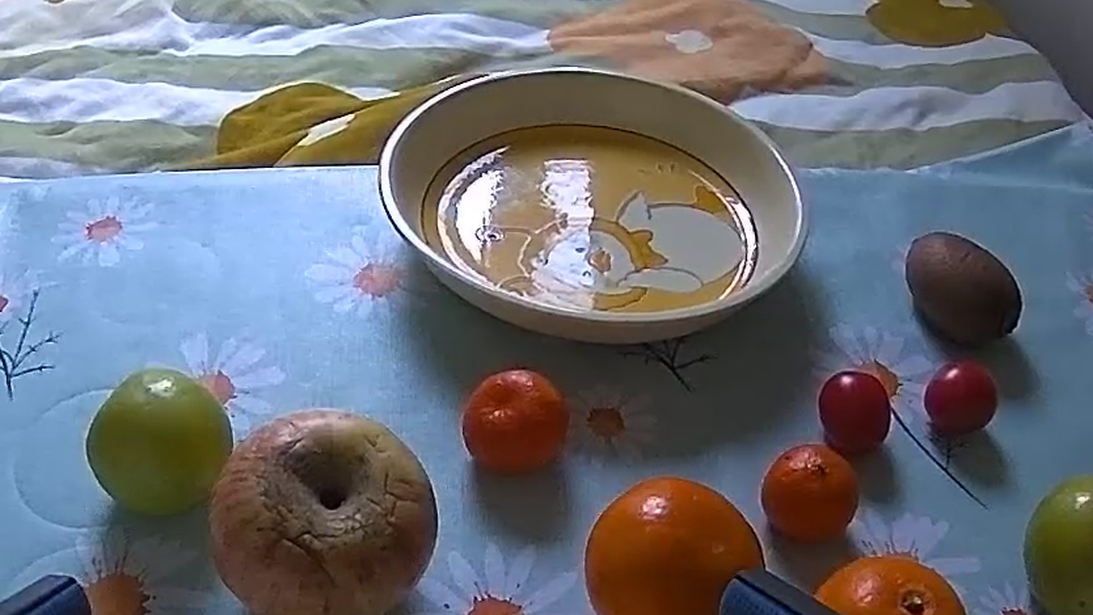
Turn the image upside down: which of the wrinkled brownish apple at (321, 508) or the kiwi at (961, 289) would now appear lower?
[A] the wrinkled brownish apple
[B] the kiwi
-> B
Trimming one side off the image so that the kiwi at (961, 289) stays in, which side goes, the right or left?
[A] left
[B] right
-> A
